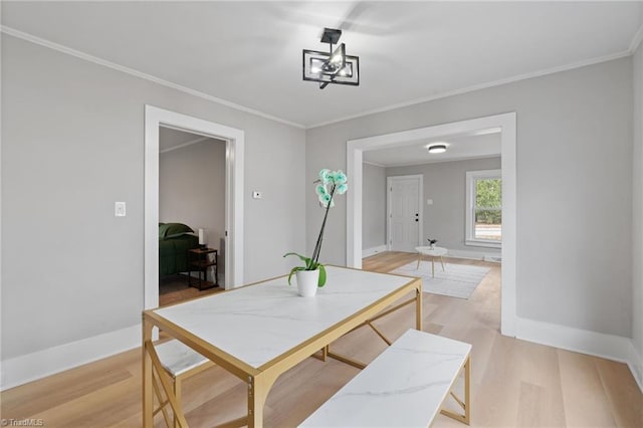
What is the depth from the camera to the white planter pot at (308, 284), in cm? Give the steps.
Edge pixels: (307, 270), (307, 297)
Real size across the view ≈ 14.3 cm
Size in the image = 297 - 270 = 27 px
Focal length ≈ 280 px
Depth = focal length × real size / size in the image = 280 × 14.3 / 27 = 148.3 cm
